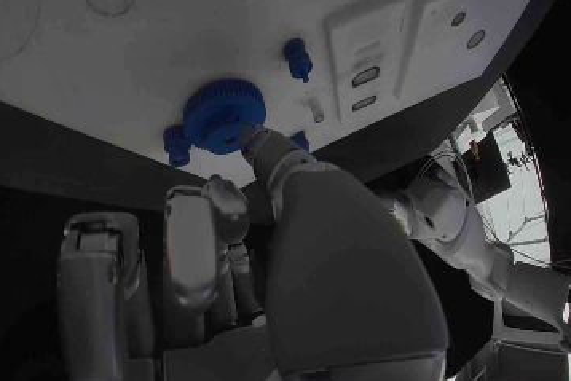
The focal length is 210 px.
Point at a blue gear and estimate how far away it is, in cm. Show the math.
Position in the image: (217, 113)
Edge pixels: (194, 144), (251, 84)
Span in pixels = √((251 - 194)² + (144 - 84)²) = 83 px
Physical span ≈ 5.3 cm
Distance = focal length × physical span / span in pixels = 210 × 5.3 / 83 = 13.4 cm
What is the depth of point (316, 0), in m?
0.095
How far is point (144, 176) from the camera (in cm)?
18.8
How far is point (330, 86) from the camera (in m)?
0.165
